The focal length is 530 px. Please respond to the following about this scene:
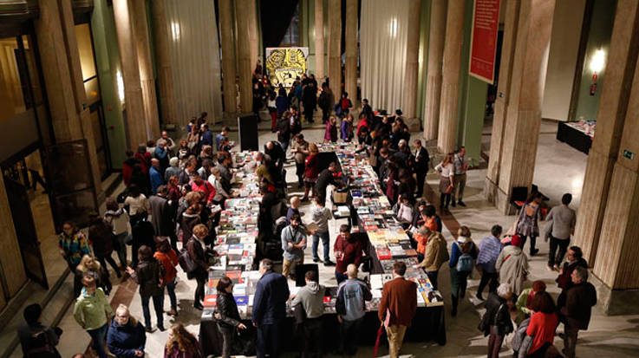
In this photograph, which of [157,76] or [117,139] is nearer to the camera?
[117,139]

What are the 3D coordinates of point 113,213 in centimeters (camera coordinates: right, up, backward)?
(-349, -59, -903)

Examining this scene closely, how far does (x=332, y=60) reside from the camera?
21109 millimetres

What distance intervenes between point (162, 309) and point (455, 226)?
20.7 ft

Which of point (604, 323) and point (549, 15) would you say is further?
point (549, 15)

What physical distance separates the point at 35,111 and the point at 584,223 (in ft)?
33.3

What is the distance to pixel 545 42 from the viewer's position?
1063 cm

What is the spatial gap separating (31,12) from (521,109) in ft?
31.7

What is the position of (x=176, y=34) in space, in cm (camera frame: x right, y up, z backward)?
(-500, 506, -1866)

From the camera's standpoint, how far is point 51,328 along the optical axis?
6270 millimetres

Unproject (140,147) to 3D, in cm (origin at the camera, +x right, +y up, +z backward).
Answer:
(-401, 70, -1195)

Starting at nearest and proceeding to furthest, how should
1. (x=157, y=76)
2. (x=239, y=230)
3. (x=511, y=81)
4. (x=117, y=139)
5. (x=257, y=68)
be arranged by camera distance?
(x=239, y=230) → (x=511, y=81) → (x=117, y=139) → (x=157, y=76) → (x=257, y=68)

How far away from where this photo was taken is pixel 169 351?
5.50m

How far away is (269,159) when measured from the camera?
37.3 feet

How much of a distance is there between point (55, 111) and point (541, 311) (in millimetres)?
9500

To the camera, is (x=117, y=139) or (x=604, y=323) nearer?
(x=604, y=323)

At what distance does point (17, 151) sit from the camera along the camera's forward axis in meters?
9.78

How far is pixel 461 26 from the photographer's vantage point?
14.1 m

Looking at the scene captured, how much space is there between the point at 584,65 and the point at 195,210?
1576cm

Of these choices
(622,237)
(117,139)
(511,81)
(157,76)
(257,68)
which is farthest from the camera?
(257,68)

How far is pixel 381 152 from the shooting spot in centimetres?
1188

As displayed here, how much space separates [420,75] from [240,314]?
13.6m

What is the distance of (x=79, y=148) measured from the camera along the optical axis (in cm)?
1091
